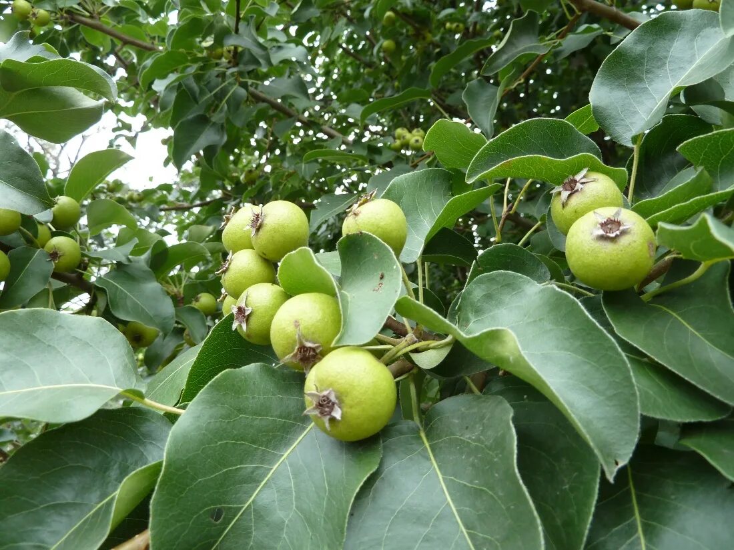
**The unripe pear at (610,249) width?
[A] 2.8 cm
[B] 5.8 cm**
[A] 2.8 cm

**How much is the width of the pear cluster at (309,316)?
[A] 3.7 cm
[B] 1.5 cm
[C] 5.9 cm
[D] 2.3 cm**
[C] 5.9 cm

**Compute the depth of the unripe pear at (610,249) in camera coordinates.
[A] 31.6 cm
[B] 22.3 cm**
[B] 22.3 cm

